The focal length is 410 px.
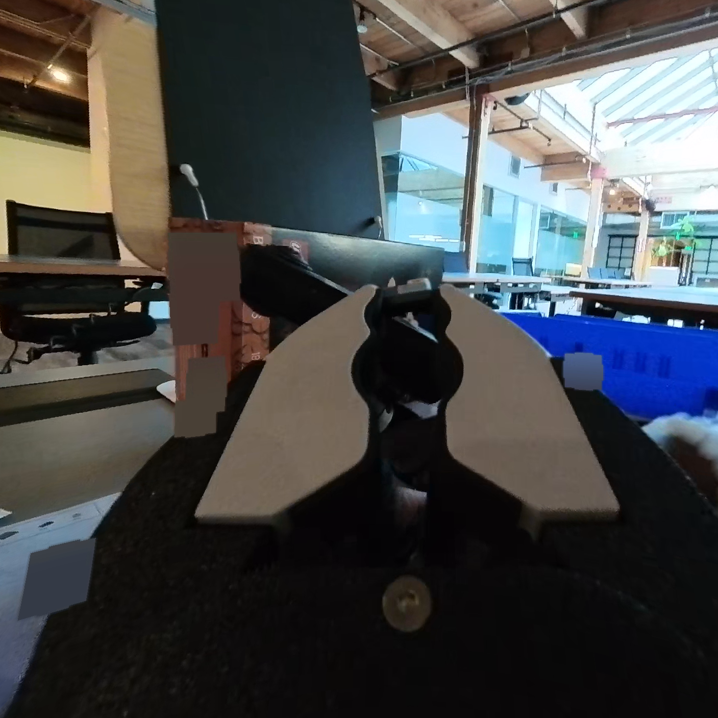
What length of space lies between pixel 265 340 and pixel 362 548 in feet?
0.749

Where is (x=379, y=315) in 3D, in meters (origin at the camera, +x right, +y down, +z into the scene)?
(0.008, -0.014, 0.124)

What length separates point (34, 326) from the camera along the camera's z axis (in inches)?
75.44

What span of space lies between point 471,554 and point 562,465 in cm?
15.0

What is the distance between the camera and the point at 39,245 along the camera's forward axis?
221.8 centimetres

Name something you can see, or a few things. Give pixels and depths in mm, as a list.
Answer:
- blue bin (650, 357): 421 mm

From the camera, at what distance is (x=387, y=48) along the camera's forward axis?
432.8cm

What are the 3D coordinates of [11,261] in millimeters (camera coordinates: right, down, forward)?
(-1135, -343, 1511)

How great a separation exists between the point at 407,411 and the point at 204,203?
0.336m

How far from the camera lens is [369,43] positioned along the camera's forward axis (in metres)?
4.299

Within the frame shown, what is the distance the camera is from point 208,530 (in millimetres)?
69

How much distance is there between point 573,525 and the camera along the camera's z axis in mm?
61

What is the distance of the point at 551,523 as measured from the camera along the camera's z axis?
0.062 metres

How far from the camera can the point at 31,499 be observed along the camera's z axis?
0.993ft
